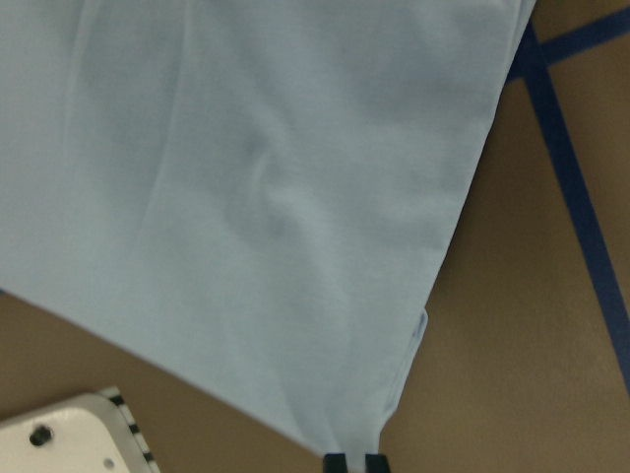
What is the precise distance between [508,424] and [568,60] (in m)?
0.17

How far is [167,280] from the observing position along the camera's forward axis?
0.24 meters

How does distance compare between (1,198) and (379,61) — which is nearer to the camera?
(379,61)

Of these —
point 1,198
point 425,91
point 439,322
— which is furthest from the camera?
point 1,198

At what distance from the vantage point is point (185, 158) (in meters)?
0.22

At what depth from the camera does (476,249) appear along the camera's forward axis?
0.690 feet

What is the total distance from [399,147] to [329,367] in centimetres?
11.1

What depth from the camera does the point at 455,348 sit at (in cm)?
22.1

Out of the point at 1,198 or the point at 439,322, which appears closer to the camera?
the point at 439,322

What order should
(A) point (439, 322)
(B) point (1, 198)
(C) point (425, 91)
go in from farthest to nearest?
(B) point (1, 198)
(A) point (439, 322)
(C) point (425, 91)

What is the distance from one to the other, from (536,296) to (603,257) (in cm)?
3.3

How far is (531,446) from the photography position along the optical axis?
0.735 ft

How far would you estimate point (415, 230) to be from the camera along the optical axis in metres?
0.21

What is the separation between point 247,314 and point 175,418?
7.9 centimetres

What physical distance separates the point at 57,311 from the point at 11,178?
7.6 centimetres

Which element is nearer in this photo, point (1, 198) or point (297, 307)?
point (297, 307)

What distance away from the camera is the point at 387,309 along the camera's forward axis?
219 millimetres

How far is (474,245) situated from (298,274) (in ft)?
0.27

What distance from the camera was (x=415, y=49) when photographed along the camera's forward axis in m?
0.20

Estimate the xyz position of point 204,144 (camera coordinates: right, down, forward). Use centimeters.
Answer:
(-5.4, -4.4, 22.0)

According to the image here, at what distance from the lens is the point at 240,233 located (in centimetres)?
22.5

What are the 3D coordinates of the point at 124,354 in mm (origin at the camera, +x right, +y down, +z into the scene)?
(-106, 66, 252)

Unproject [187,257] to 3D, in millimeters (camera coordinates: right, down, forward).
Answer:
(-66, 12, 234)
